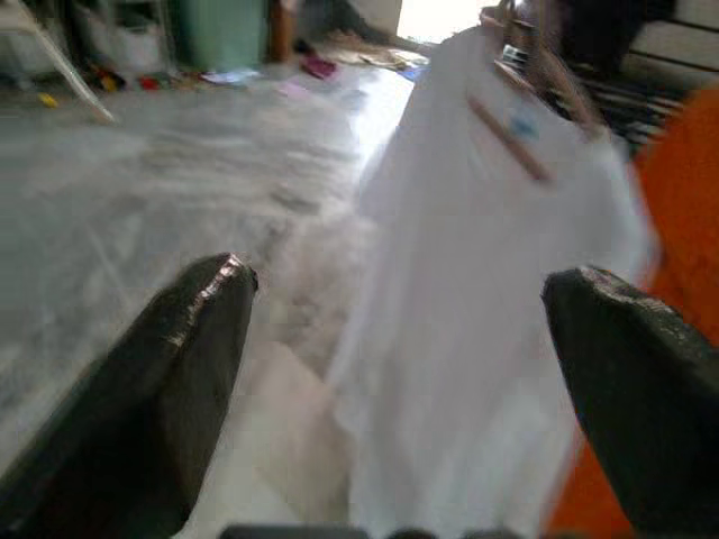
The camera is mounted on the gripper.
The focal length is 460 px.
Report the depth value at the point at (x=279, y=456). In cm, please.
around 87.0 cm
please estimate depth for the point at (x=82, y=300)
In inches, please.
around 42.0 in
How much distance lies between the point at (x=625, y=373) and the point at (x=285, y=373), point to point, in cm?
around 97.1 cm
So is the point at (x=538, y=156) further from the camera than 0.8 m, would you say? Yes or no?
no
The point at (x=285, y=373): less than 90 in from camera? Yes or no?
yes
